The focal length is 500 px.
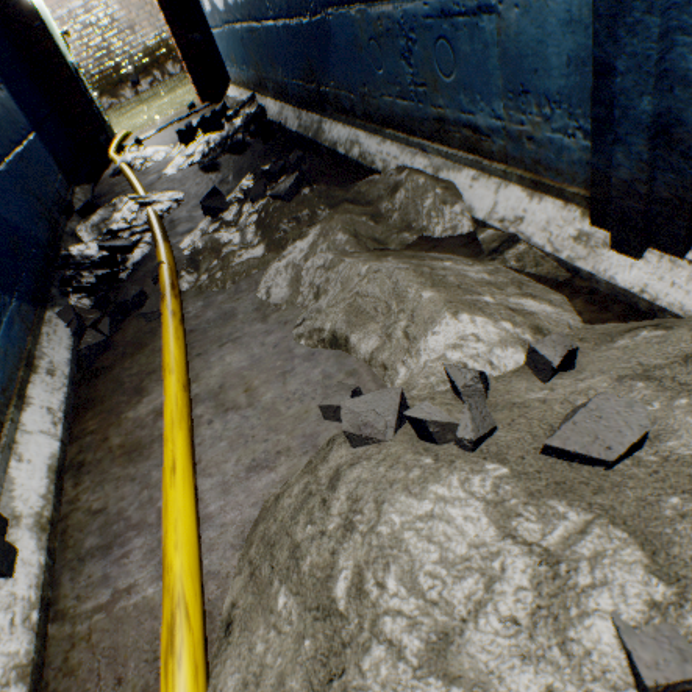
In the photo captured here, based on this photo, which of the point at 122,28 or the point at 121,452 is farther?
the point at 122,28

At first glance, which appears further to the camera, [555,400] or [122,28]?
[122,28]

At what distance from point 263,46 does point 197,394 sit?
115 inches

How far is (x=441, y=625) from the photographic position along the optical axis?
69 centimetres

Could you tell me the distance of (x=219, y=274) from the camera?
2.08m

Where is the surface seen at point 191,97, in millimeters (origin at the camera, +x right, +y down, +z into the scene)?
(-2654, -4127, 8647)

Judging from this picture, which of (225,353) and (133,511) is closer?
(133,511)

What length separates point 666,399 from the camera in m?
0.94

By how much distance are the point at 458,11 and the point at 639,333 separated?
103 centimetres

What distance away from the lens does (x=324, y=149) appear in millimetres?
2952

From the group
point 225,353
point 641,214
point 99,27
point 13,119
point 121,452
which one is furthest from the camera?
point 99,27

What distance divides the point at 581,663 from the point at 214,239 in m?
2.01

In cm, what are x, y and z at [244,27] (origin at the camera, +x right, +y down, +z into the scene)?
(-75, -223, 374)

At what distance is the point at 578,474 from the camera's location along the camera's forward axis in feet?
2.76

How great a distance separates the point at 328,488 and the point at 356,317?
0.61m

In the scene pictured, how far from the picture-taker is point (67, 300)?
2.29 meters

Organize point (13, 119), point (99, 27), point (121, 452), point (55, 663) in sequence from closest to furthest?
point (55, 663) → point (121, 452) → point (13, 119) → point (99, 27)

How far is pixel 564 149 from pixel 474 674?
4.05ft

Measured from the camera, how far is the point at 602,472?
2.77ft

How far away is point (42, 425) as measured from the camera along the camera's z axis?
1.48m

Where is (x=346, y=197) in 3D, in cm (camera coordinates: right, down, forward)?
(-2, -61, 221)

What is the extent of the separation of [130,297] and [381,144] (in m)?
1.29

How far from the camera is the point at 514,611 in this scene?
688 mm
